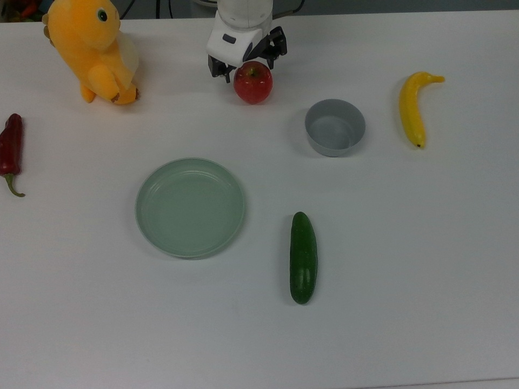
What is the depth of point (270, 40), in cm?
88.3
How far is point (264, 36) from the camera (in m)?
0.82
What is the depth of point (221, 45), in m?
0.77
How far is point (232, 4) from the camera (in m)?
0.70
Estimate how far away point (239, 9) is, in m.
0.71
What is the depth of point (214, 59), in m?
0.87
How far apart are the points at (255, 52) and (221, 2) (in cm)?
13.2
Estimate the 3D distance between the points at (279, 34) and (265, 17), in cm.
12.6
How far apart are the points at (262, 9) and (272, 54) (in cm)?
18.8
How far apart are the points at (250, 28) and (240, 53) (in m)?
0.04
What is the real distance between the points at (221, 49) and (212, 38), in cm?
2.5
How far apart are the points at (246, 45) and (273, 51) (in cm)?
17.7
